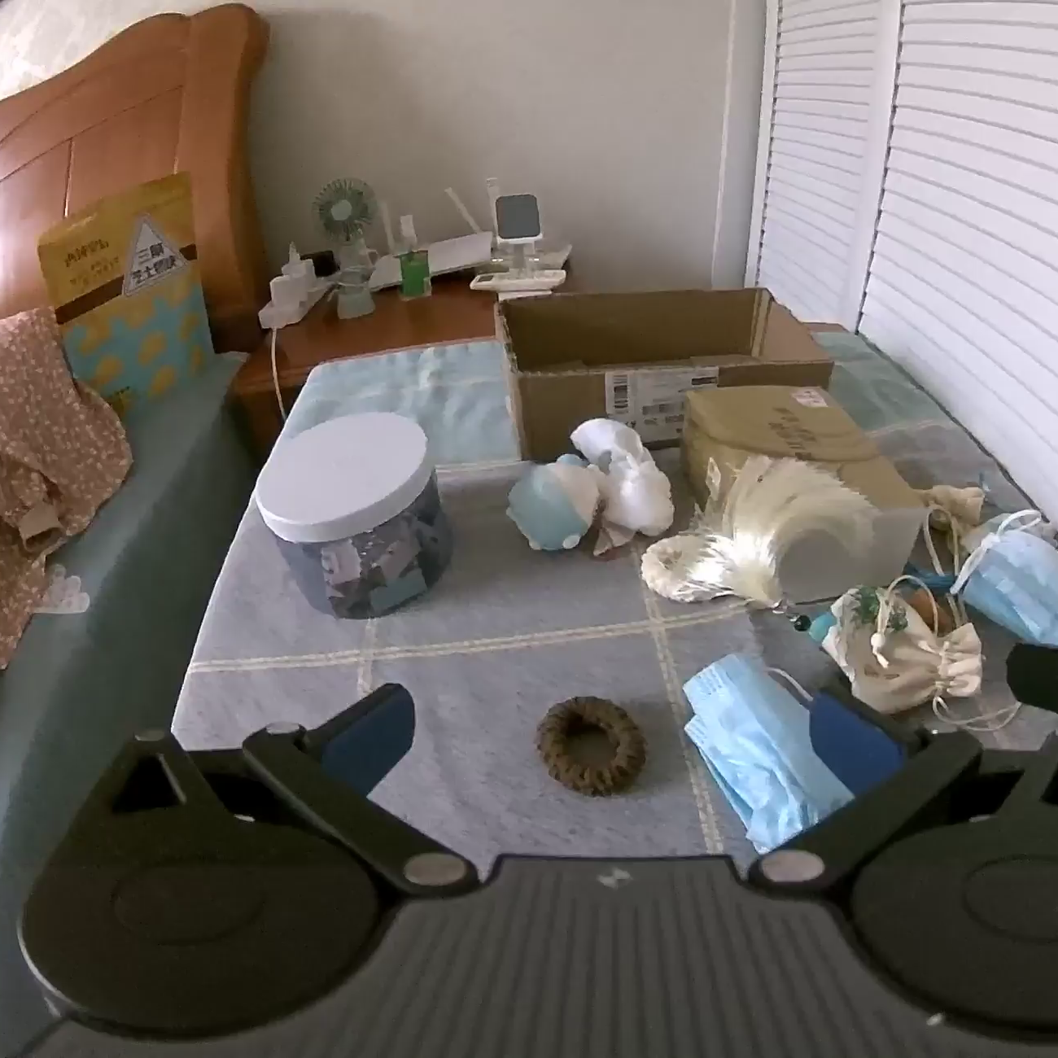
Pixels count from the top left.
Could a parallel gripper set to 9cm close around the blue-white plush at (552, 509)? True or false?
true
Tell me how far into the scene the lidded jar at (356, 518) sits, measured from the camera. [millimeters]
~267mm
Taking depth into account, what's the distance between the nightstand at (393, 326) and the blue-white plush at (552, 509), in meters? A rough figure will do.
~0.57m
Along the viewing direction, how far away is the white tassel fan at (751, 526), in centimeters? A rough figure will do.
~27cm
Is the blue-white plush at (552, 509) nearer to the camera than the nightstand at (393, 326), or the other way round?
the blue-white plush
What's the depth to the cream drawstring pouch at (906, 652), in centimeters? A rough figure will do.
~26cm
